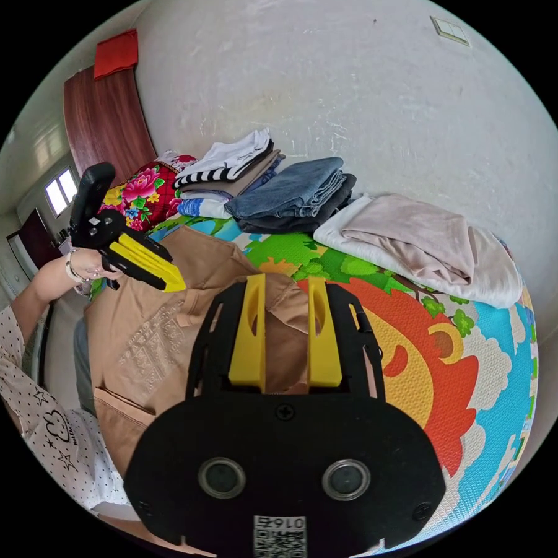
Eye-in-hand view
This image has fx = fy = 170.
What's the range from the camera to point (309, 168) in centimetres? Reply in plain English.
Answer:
Measured from the camera, point (309, 168) is 52.2 centimetres away.
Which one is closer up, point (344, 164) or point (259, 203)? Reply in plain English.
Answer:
Looking at point (344, 164) and point (259, 203), what sits nearer the lens is point (259, 203).
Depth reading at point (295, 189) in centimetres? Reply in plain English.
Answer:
Point (295, 189) is at a depth of 43.3 centimetres.
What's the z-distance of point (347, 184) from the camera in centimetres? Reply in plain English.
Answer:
The depth at point (347, 184) is 49.4 centimetres.
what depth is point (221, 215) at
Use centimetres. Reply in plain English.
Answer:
Relative to the camera, point (221, 215) sits at a depth of 64.1 centimetres.
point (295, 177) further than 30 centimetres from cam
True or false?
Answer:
true
